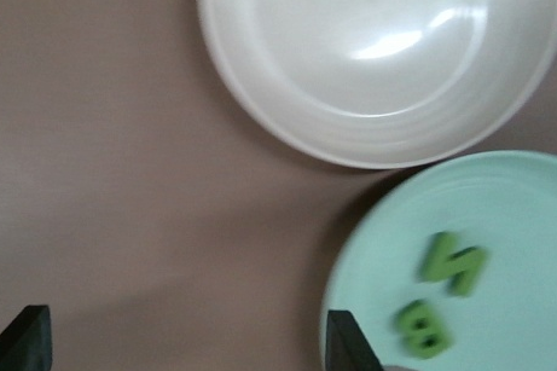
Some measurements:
left or right from the gripper to the small green letter @ (425, 336) = Right.
distance from camera to the mint green plate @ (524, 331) = 28 cm.
the small green letter @ (425, 336) ahead of fingertips along the gripper's pointing direction = 10 cm.
the mint green plate side relative to gripper (left/right) = Right.
